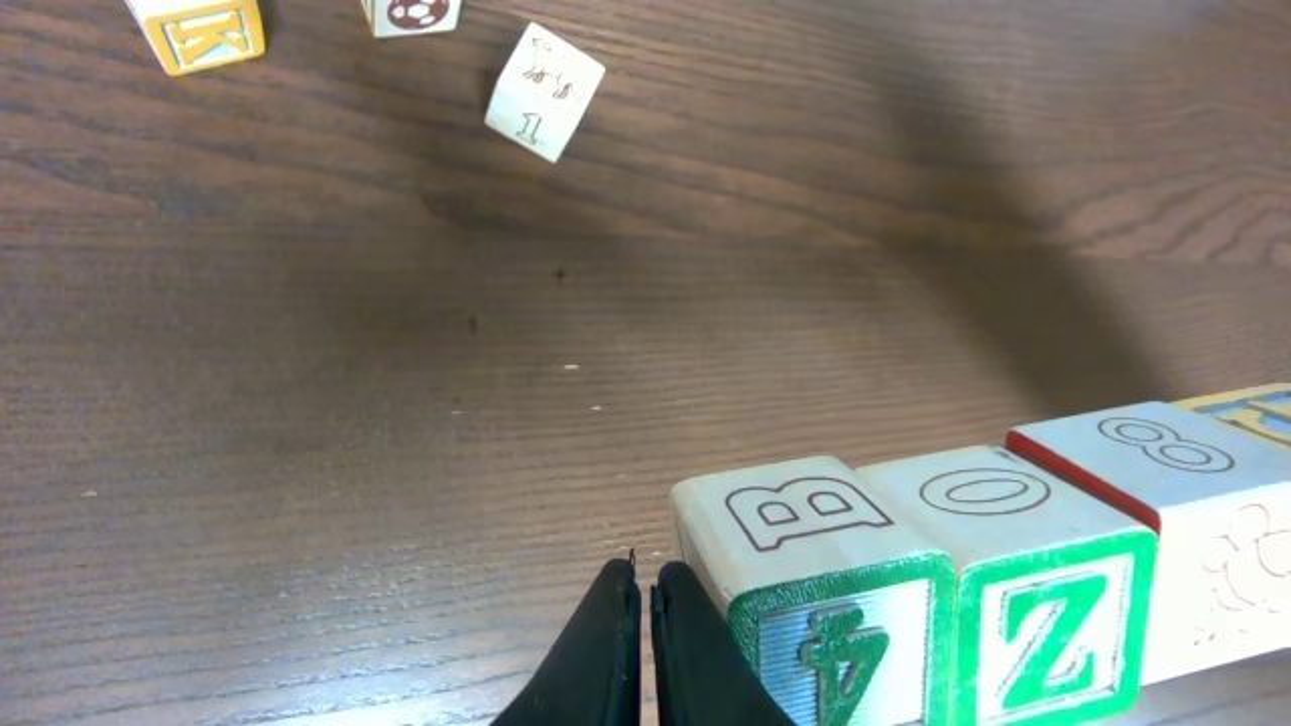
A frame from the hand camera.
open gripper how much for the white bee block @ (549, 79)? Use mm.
30 mm

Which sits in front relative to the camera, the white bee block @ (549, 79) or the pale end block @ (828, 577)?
the pale end block

